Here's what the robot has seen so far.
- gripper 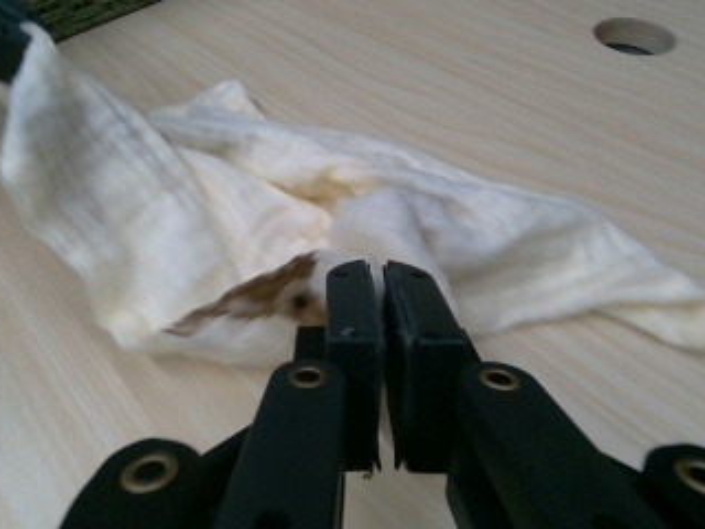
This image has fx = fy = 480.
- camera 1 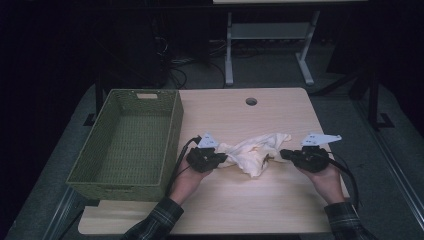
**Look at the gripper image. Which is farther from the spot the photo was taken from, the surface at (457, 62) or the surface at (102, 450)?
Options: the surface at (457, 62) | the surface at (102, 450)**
the surface at (457, 62)

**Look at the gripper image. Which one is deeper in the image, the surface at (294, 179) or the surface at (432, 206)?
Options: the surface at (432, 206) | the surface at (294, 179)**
the surface at (294, 179)

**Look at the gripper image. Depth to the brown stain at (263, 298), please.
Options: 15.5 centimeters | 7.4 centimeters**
15.5 centimeters

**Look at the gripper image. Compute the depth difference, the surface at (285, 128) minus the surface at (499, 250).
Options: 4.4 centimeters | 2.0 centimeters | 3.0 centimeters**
4.4 centimeters

